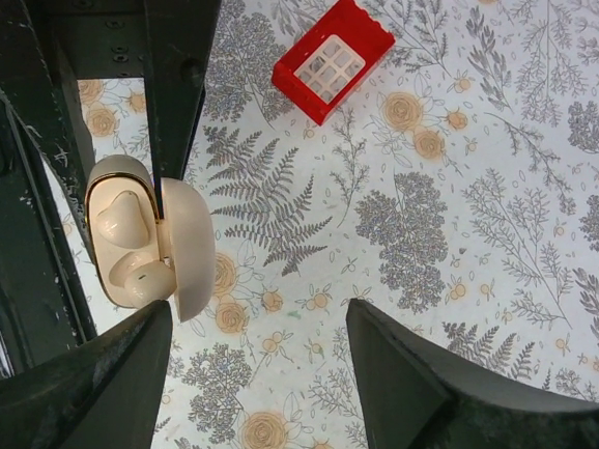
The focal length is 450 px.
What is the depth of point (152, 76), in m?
0.137
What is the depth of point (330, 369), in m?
0.402
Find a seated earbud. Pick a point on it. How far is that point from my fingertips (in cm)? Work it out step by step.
Where the fingertips would meet: pixel (258, 309), depth: about 14.9 cm
Seated earbud: pixel (120, 225), depth: about 14.0 cm
Forward = object depth - fingertip depth = 14.0 - 14.9 = -0.9 cm
Right of the fingertips: about -4.3 cm
Down from the fingertips: about -2.7 cm
Straight-line distance = sqrt(forward^2 + right^2 + down^2) = sqrt((-0.9)^2 + (-4.3)^2 + (-2.7)^2) = 5.2 cm
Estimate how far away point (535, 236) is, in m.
0.427
